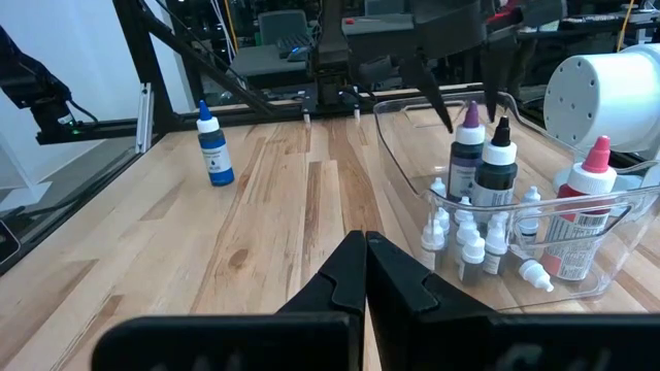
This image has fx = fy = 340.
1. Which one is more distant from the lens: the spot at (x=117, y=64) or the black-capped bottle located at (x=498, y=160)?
the spot at (x=117, y=64)
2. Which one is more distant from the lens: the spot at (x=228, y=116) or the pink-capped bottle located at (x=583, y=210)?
the spot at (x=228, y=116)
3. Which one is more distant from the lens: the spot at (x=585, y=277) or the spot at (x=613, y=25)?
the spot at (x=613, y=25)
